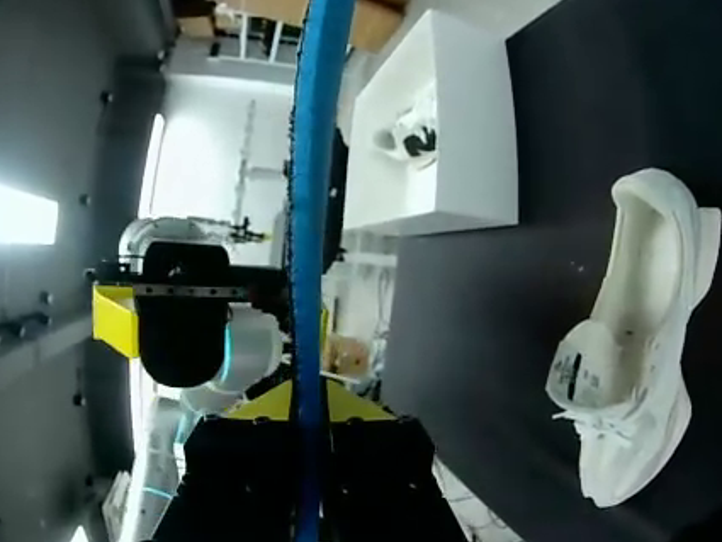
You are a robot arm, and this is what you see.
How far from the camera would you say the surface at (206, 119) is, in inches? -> approx. 165.4in
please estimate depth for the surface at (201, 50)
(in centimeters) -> approx. 402.7cm
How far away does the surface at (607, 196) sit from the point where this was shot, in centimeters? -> approx. 32.0cm
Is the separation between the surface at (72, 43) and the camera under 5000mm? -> yep
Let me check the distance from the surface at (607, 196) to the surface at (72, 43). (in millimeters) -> approx. 4463mm
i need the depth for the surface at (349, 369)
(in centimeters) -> approx. 287.9cm
